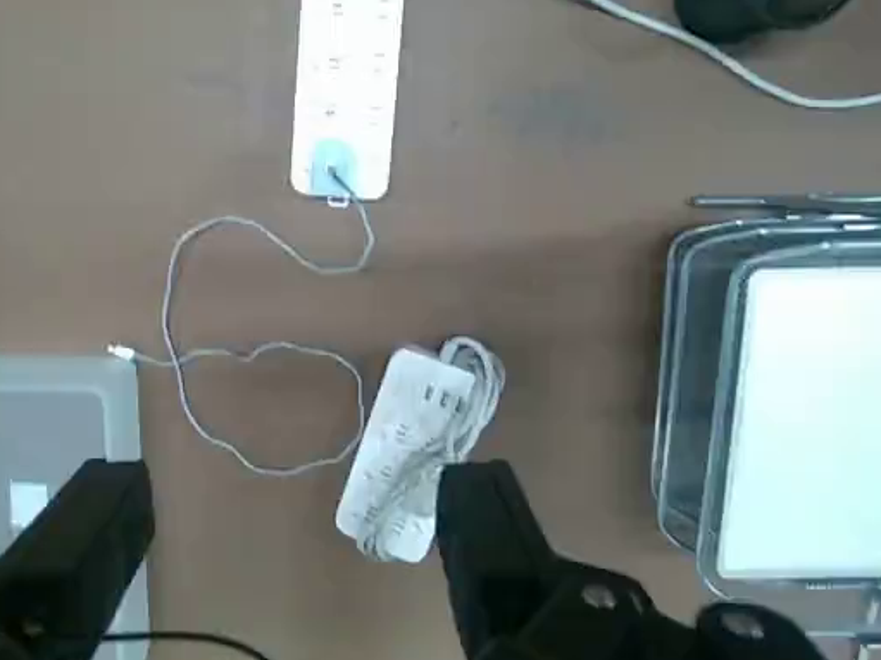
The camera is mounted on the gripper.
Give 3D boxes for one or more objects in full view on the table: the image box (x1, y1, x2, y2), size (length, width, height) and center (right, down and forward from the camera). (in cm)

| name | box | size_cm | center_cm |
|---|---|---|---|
| white power strip | [336, 336, 505, 562] | [20.9, 9.1, 6.1] | [-2.4, 10.2, 60.2] |

